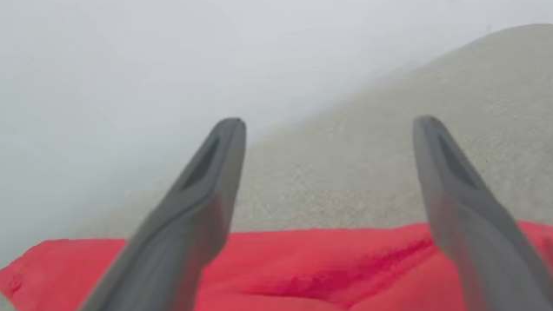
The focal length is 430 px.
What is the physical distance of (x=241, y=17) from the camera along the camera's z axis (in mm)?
528

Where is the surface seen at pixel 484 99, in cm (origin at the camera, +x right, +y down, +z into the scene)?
(22.0, -5.8, 42.2)

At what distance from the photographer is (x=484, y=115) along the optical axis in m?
0.40

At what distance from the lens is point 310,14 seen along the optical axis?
56.0 centimetres

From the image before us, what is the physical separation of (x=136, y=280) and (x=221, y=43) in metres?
0.49

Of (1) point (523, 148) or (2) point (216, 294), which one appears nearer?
(2) point (216, 294)

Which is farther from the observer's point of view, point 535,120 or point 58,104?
point 58,104

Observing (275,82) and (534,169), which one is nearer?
(534,169)

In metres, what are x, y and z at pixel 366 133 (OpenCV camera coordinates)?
(0.088, -0.022, 0.415)

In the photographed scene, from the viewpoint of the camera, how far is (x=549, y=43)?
1.651 feet

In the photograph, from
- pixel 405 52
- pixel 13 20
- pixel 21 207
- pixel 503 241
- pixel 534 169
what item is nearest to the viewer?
pixel 503 241

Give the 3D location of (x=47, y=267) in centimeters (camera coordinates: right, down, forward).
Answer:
(-16.5, 7.9, 34.3)

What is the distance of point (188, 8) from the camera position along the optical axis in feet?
1.63

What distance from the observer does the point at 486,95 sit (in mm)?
427

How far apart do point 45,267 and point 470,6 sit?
2.223 ft

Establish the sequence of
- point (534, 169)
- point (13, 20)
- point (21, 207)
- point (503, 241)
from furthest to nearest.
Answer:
point (21, 207) → point (13, 20) → point (534, 169) → point (503, 241)

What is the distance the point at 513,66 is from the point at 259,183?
0.34 metres

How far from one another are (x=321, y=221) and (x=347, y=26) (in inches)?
14.21

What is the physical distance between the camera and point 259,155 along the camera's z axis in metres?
0.43

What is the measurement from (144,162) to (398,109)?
33.4cm

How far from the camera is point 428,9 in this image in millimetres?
632

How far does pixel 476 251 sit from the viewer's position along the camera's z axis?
69mm

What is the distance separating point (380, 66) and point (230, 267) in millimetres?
454
